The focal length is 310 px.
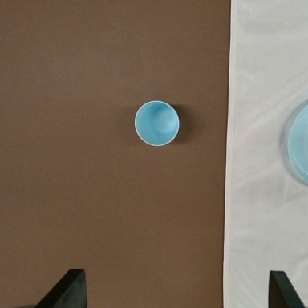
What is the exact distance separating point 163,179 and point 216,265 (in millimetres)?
217

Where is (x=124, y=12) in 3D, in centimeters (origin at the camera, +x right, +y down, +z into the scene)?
(-5.1, -26.0, 59.7)

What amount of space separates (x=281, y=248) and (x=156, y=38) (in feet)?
1.595

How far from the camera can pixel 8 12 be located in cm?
63.9

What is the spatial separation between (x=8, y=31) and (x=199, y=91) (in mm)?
382

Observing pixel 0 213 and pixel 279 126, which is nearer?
pixel 279 126

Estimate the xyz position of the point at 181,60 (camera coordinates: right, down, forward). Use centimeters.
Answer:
(5.3, -17.5, 59.1)

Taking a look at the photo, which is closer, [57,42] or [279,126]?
[279,126]

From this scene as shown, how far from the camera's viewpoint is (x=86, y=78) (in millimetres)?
631

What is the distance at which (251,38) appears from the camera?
56.0 cm

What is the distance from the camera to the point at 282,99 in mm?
565

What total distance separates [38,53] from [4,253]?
1.447 ft

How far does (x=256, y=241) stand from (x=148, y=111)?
0.344m

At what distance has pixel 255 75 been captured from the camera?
1.864 feet

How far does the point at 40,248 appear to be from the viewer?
2.337ft

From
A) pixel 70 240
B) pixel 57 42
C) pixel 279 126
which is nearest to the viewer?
pixel 279 126

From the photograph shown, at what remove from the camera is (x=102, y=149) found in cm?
64.8

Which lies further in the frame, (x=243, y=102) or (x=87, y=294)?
(x=87, y=294)

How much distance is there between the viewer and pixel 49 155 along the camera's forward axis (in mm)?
671

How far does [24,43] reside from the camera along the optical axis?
2.110ft

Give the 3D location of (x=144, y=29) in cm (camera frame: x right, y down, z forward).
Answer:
(-1.6, -22.9, 59.5)

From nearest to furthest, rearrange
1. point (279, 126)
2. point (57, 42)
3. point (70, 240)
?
point (279, 126) < point (57, 42) < point (70, 240)

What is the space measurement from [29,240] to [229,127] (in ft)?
1.636
